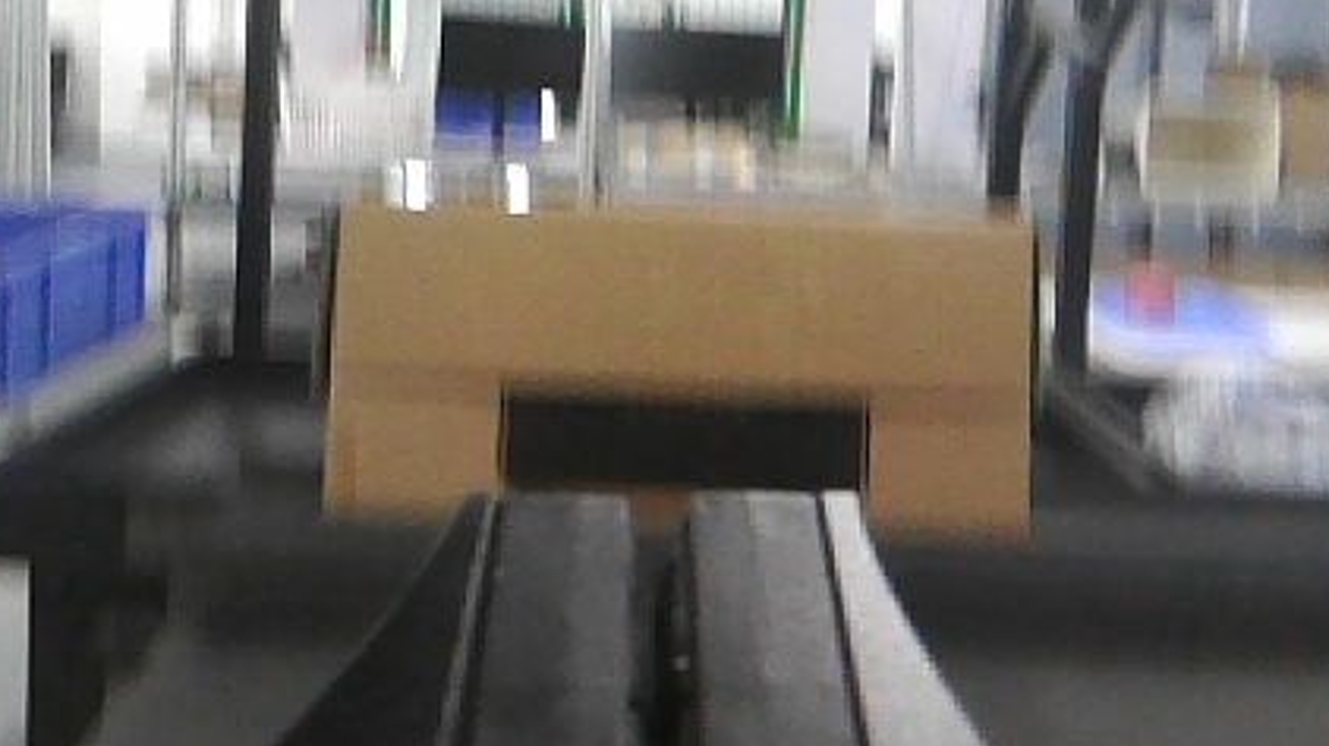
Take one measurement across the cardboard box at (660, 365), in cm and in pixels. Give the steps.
Real span ~ 46.2 cm
Edge pixels: (331, 355), (1027, 378)
Apparent span = sqrt((1027 - 331)**2 + (378 - 355)**2) = 696 px
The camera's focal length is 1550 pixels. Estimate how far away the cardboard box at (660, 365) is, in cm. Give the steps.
Distance from the camera = focal length * real span / apparent span = 1550 * 46.2 / 696 = 102.9 cm
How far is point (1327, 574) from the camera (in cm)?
104.2
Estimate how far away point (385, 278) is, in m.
1.029
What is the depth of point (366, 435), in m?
1.011
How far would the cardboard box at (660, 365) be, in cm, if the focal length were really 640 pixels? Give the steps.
Distance from the camera = focal length * real span / apparent span = 640 * 46.2 / 696 = 42.5 cm
